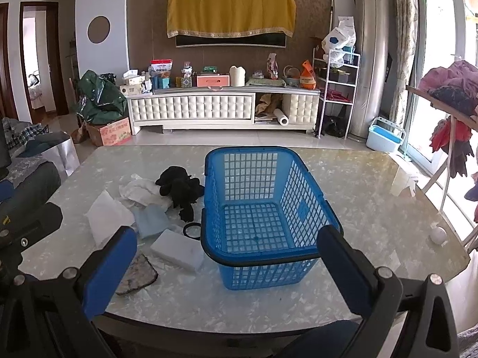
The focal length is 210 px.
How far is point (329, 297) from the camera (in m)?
0.27
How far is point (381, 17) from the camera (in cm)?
117.9
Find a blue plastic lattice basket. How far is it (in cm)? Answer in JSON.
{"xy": [261, 207], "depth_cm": 46.9}
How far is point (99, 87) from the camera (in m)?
1.55
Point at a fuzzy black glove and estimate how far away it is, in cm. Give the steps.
Position in the image: (180, 187)
Endpoints: (172, 201), (198, 178)
Size in pixels = sqrt((198 - 172)^2 + (201 - 178)^2) = 35 px
Real size: about 8.1 cm
Depth = focal length * real size / size in pixels = 210 * 8.1 / 35 = 48.6 cm
